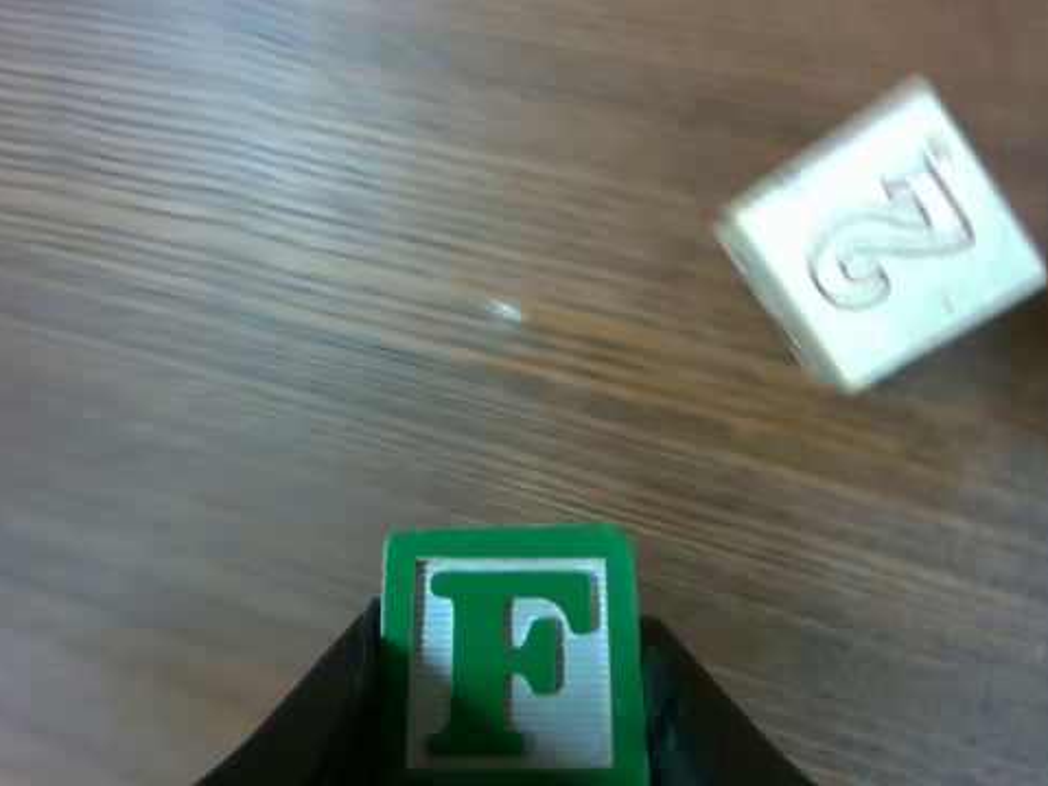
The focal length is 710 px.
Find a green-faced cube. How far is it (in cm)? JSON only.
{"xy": [513, 668], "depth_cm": 8.4}
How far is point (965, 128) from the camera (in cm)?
11.7
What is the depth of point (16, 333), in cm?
16.0
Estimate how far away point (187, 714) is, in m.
0.165
